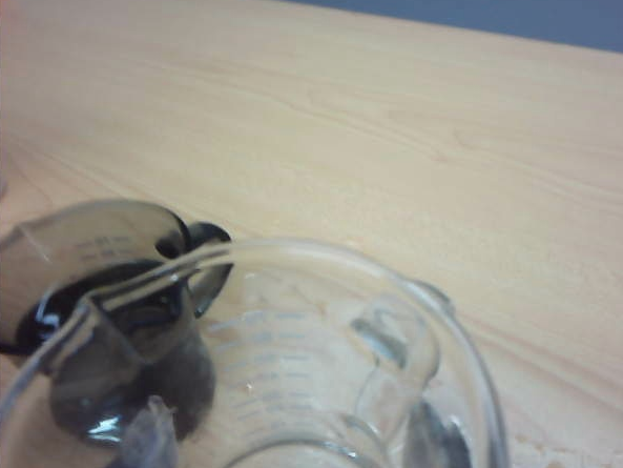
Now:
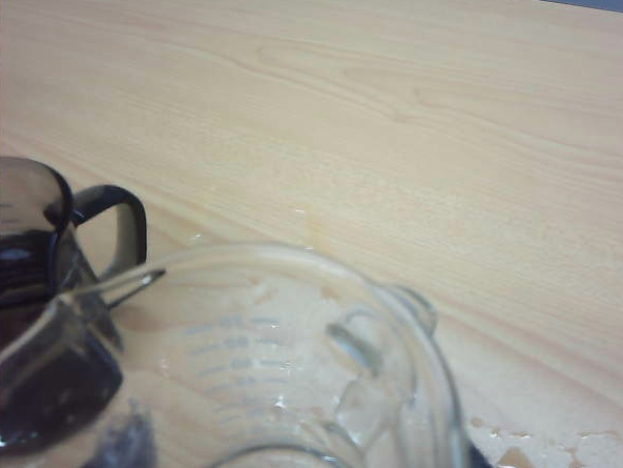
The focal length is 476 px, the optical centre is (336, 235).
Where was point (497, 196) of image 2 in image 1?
[535, 233]
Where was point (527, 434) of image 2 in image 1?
[567, 451]
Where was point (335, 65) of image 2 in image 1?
[380, 108]
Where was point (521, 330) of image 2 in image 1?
[560, 358]
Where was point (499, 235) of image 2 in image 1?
[538, 270]
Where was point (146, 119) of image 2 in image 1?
[213, 157]
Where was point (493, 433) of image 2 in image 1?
[536, 449]
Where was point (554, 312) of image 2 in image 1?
[590, 343]
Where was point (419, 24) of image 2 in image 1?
[457, 69]
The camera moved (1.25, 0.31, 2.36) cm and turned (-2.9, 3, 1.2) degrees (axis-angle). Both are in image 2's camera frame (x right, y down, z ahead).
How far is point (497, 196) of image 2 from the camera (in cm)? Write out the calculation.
Match in image 1: (535, 233)
Lens distortion: small
Without the rotation = (535, 233) rotated by (2.9, -3, -1.2) degrees = (506, 205)
Shift in x = 506 - 497 = 9 px, too small to triangulate
Depth ≈ 21.1 cm
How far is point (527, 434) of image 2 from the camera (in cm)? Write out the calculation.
Match in image 1: (567, 451)
Lens distortion: small
Without the rotation = (567, 451) rotated by (2.9, -3, -1.2) degrees = (537, 414)
Shift in y = 414 - 434 = -20 px
Pixels from centre = 414 - 235 = 179 px
Depth = (focal length * move down - pixels from centre * move ahead) / shift = (476 * 0.31 - 179 * 2.36) / (-20) = (147.56 - 422.44) / (-20) = -274.88 / (-20) = 13.7 cm
